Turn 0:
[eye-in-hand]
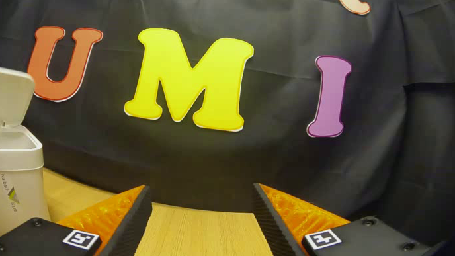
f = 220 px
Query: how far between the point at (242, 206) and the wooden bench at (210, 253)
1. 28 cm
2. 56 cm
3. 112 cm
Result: 1
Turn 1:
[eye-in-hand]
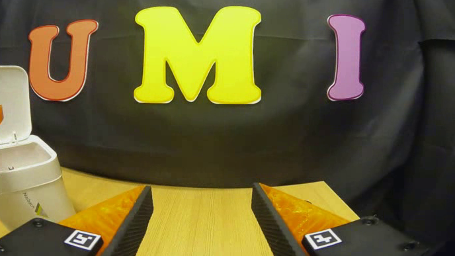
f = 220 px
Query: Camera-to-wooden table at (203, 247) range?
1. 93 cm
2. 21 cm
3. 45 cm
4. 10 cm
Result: 3
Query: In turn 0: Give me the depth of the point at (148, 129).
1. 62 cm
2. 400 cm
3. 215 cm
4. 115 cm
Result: 1
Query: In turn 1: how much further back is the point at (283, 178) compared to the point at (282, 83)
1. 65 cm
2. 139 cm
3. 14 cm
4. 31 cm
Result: 3
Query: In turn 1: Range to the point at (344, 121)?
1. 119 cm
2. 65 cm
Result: 2
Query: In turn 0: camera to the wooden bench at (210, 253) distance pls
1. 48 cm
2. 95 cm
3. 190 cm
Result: 1
